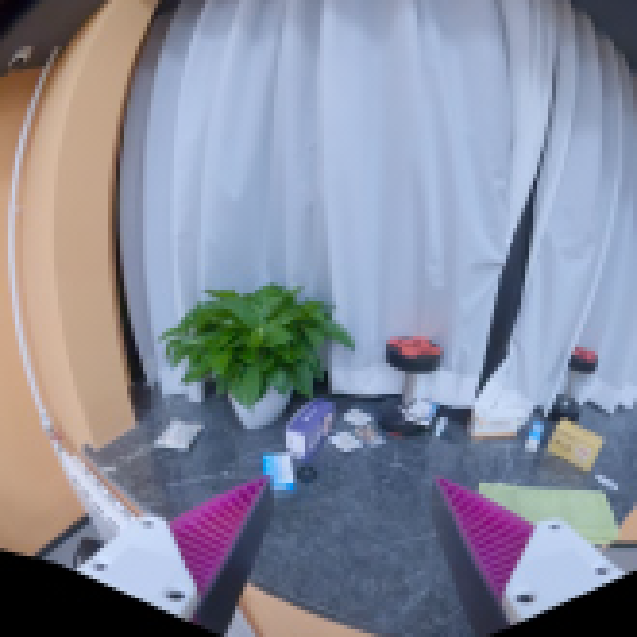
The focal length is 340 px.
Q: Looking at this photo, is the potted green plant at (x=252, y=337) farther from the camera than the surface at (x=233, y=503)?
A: Yep
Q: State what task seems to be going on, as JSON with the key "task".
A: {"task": "picking up or tidying scattered items with a gripper"}
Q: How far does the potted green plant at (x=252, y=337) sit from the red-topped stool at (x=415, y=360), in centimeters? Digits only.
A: 42
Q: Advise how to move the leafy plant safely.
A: Grip the pot, not the leaves
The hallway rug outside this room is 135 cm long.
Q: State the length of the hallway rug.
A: The hallway rug is 135 cm long.
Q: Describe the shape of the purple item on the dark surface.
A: Rectangular box
